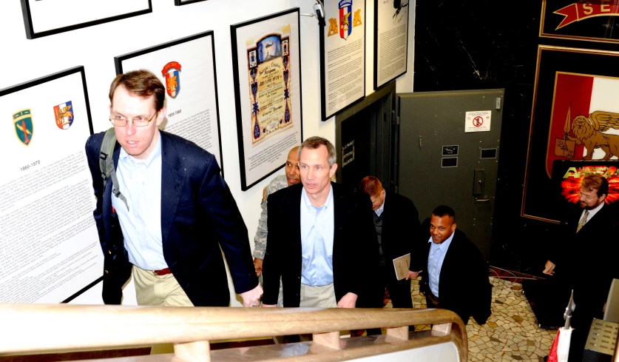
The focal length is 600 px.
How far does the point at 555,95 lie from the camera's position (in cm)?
645

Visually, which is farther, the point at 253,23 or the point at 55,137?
the point at 253,23

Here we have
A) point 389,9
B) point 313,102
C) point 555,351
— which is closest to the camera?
point 555,351

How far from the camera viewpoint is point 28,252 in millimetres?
2848

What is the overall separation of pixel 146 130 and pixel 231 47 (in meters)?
1.94

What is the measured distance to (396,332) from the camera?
2123mm

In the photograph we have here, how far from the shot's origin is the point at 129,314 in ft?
2.79

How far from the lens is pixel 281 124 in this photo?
4.95 metres

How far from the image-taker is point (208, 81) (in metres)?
3.94

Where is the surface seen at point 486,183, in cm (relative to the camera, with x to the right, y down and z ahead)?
(206, 3, 703)

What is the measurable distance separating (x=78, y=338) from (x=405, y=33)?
6.76 meters

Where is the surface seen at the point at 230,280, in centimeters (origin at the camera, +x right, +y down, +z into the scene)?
(-59, 75, 451)

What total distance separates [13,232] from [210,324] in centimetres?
211

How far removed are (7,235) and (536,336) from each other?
16.1ft

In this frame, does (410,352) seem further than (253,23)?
No

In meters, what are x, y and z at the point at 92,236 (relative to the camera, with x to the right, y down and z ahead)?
(-1.17, 0.30, 3.25)

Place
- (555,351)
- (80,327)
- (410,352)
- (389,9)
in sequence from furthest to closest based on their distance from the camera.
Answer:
(389,9) → (555,351) → (410,352) → (80,327)

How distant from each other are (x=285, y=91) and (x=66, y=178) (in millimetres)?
2293

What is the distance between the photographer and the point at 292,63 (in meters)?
4.96

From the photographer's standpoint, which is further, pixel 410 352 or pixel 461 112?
pixel 461 112

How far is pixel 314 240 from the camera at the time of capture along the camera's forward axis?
3613 mm

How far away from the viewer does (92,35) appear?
118 inches

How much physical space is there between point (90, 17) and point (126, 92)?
0.87m
